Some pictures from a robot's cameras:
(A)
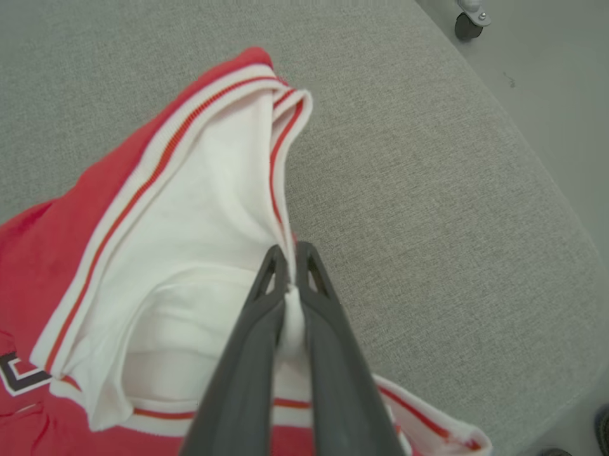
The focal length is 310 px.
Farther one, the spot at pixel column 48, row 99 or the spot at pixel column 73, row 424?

That's the spot at pixel column 48, row 99.

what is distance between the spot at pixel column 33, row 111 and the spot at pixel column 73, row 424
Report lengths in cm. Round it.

Straight line: 20 centimetres.

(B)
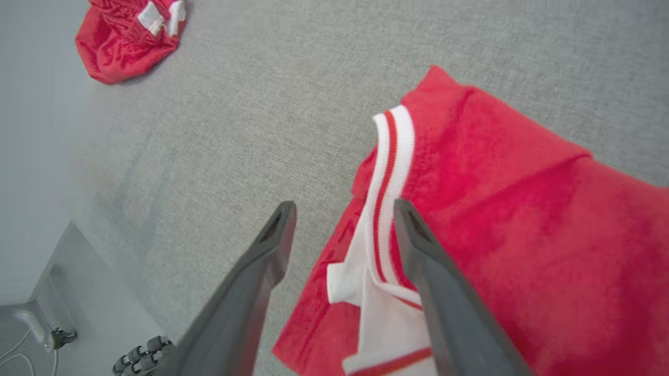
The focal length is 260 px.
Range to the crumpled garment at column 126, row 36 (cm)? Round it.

The camera is 29 centimetres from the crumpled garment at column 126, row 36.

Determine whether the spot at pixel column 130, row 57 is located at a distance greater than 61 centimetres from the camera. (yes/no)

no

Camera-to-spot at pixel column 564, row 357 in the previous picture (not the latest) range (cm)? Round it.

Roughly 19 centimetres from the viewpoint.

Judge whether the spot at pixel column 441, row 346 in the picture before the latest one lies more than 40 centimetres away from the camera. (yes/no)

no

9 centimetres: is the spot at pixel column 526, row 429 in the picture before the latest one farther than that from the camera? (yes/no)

yes

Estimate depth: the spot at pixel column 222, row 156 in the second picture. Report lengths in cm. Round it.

Roughly 21 centimetres from the viewpoint.

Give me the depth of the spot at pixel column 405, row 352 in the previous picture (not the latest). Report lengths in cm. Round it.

The spot at pixel column 405, row 352 in the previous picture (not the latest) sits about 18 centimetres away.

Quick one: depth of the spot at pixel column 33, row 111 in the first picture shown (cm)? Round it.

Roughly 20 centimetres.

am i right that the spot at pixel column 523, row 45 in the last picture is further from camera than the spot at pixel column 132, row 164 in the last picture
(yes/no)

no

